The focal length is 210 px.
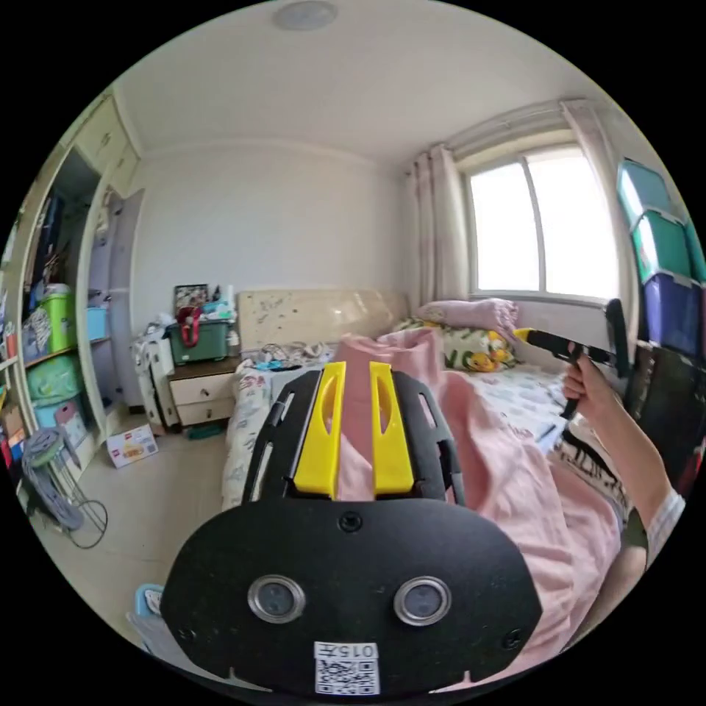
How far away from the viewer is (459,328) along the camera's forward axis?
5.332 feet

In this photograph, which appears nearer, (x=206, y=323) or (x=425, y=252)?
(x=206, y=323)

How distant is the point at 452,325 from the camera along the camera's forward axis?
1.71m

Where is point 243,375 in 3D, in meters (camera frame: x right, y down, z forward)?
(-0.791, 0.104, 1.337)

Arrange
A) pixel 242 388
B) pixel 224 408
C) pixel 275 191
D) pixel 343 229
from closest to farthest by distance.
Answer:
pixel 242 388 < pixel 224 408 < pixel 275 191 < pixel 343 229

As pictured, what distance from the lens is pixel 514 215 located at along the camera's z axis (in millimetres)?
1506

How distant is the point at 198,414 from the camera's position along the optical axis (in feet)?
4.43

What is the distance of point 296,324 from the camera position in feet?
7.14

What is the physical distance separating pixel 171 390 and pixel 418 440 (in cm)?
185.0

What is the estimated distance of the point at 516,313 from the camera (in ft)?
4.94

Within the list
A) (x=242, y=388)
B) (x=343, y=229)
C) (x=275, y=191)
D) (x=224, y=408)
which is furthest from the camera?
(x=343, y=229)

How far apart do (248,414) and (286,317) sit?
4.877 ft

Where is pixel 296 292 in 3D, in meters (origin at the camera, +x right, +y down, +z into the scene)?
(-0.651, -0.754, 2.163)

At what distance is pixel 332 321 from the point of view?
2.38 meters

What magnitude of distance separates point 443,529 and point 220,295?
2186mm

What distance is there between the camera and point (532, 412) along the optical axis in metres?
0.71

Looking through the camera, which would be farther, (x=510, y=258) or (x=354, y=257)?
(x=354, y=257)

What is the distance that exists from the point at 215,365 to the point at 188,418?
50.5 cm

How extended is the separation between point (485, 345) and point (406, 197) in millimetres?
2596

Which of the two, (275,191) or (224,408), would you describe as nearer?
(224,408)

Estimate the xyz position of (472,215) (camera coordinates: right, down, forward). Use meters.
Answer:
(1.463, -1.798, 1.948)

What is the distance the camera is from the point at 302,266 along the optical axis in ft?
7.11

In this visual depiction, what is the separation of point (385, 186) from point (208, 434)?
3.79 m
